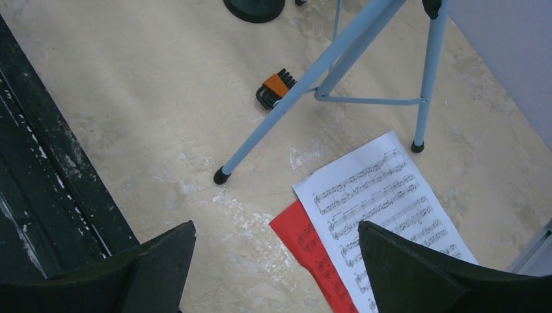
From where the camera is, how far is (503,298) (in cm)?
5.3

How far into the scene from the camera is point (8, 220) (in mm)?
336

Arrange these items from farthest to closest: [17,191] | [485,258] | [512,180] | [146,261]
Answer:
[512,180], [485,258], [17,191], [146,261]

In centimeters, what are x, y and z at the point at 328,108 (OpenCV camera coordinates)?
(7.9, -8.5, 47.0)

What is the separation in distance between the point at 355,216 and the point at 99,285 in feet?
1.32

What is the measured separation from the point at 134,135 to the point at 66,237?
0.15m

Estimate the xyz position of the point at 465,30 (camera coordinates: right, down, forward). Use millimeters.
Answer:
(378, -265, 573)

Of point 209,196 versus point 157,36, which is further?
point 157,36

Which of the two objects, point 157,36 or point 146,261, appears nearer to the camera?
point 146,261

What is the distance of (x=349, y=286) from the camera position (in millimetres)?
408

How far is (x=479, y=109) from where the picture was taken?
540 mm

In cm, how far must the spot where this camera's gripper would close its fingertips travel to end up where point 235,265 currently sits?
26.8

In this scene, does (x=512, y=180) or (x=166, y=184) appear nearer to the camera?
(x=166, y=184)

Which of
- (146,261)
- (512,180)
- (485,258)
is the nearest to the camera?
(146,261)

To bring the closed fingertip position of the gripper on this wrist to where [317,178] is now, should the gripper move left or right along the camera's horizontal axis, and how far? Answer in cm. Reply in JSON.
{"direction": "right", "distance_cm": 5.8}

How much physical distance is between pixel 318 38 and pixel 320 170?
0.24 meters

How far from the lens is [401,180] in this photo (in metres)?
0.46

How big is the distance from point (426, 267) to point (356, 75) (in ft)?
1.52

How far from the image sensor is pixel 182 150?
0.40 meters

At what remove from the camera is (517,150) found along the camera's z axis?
0.54m

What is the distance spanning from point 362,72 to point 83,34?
44.6cm

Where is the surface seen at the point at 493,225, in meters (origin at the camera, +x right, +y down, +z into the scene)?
(0.370, 0.115, 0.486)

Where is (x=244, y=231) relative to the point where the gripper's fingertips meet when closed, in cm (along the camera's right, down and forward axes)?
(-4.9, 6.4, 25.1)

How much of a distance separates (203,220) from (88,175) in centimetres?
16.6

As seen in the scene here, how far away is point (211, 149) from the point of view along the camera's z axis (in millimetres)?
414

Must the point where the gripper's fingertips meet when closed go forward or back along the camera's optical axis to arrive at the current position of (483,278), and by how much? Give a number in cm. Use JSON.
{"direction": "back", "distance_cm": 8.3}

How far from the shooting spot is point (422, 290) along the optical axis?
0.08m
